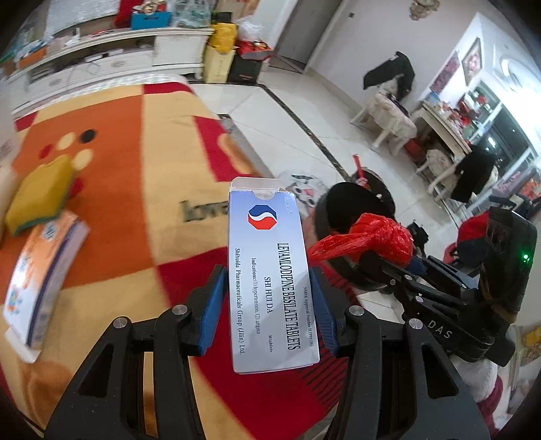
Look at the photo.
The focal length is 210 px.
the spot at pixel (x=169, y=305) observed depth: 15 centimetres
measured depth of the spot at pixel (x=223, y=96): 134 centimetres
the spot at pixel (x=371, y=294) distance from the spot at pixel (x=169, y=305): 95 centimetres
the spot at pixel (x=371, y=294) camera depth: 85 centimetres
camera-to-spot at pixel (x=345, y=342) distance: 6 centimetres
nearer of the spot at pixel (x=237, y=334) and the spot at pixel (x=345, y=185): The spot at pixel (x=237, y=334)
camera depth of the spot at pixel (x=289, y=183): 78 centimetres
